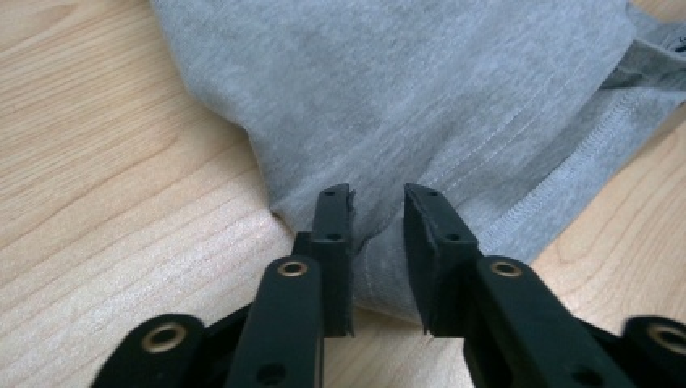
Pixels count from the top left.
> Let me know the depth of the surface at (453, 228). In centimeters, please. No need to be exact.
The surface at (453, 228) appears at a camera distance of 8 cm.
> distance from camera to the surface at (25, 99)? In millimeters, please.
Measured from the camera, the surface at (25, 99) is 135 mm away.
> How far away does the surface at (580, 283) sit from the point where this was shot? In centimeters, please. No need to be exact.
The surface at (580, 283) is at a depth of 12 cm.
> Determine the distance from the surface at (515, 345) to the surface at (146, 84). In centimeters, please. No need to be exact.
The Euclidean distance from the surface at (515, 345) to the surface at (146, 84) measures 16 cm.
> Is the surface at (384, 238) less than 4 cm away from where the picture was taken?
nope
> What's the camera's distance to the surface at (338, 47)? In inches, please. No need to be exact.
The distance from the camera to the surface at (338, 47) is 5 in.
